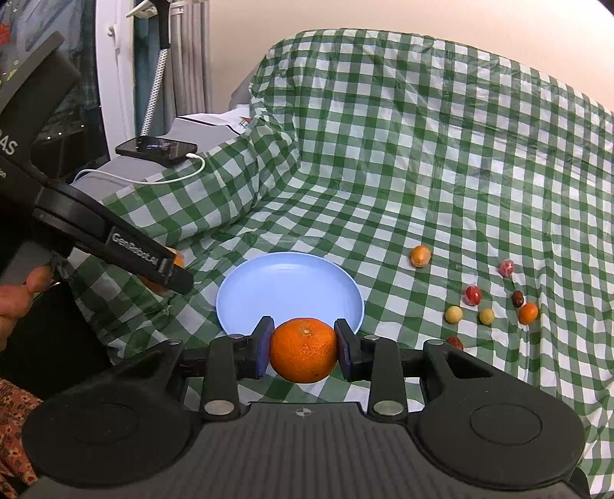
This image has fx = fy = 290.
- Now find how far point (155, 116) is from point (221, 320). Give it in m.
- About 0.822 m
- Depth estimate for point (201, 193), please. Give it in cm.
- About 45.7 cm
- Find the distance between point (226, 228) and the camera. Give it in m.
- About 0.524 m
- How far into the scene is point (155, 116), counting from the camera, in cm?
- About 79.5 cm
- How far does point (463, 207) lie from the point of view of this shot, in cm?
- About 58.1 cm
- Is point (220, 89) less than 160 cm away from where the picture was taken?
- Yes
